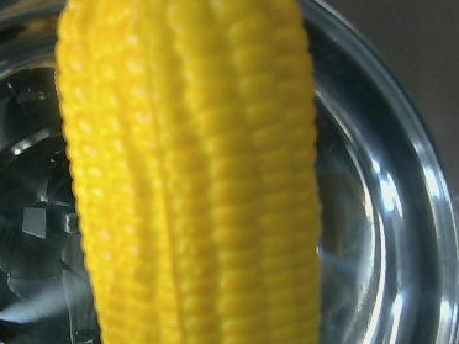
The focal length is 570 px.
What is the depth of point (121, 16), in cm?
9.4
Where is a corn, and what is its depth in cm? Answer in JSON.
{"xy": [188, 105], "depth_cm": 9.3}
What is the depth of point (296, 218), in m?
0.106
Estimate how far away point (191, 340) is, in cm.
10.6
